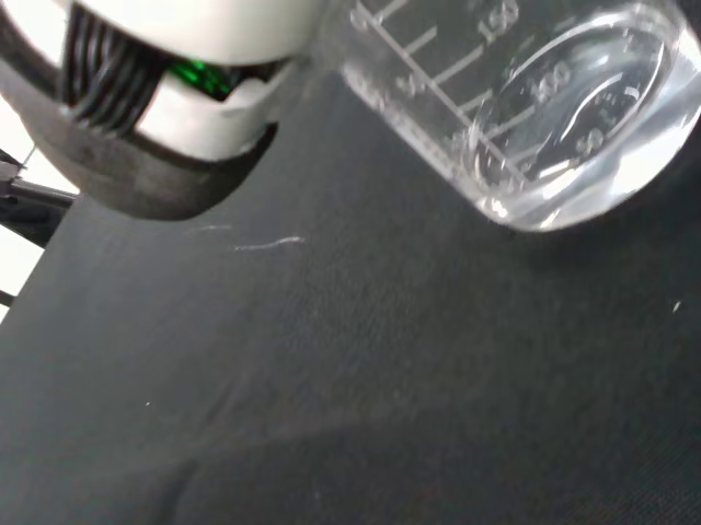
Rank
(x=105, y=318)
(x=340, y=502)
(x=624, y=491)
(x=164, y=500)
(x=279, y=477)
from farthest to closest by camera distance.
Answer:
(x=105, y=318) > (x=164, y=500) > (x=279, y=477) > (x=340, y=502) > (x=624, y=491)

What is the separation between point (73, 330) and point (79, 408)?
10.5 centimetres

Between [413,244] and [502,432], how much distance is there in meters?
0.079

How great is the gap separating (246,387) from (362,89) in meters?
0.126

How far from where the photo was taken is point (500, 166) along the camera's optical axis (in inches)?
6.09

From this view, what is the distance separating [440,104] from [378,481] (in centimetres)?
9.0

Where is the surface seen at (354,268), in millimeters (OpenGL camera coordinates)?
(0, -2, -228)

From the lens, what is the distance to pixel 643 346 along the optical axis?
0.132 meters

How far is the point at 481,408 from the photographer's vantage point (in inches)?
5.99

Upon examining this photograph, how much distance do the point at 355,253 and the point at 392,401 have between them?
0.071 metres

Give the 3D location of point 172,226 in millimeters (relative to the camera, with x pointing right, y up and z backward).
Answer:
(-111, 23, -412)

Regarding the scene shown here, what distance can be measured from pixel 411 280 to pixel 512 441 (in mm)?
69

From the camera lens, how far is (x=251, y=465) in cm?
20.6

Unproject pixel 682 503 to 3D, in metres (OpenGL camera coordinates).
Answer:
(0.054, -0.039, -0.110)

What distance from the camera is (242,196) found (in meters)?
0.351

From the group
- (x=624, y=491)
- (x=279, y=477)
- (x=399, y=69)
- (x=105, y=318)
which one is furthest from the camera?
(x=105, y=318)

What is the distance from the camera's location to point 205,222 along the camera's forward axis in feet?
1.220

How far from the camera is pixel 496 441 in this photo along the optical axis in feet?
0.472

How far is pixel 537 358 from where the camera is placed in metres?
0.149

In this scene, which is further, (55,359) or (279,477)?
(55,359)

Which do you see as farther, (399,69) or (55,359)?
(55,359)

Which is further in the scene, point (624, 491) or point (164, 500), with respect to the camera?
point (164, 500)

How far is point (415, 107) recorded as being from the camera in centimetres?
14.6
